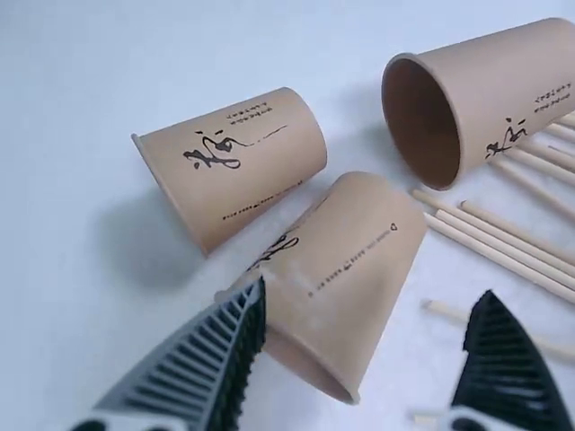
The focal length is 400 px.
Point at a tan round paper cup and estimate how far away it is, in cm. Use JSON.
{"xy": [334, 273], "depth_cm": 16.1}
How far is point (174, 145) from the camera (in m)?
0.193
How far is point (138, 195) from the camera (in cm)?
26.8
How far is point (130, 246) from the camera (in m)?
0.252
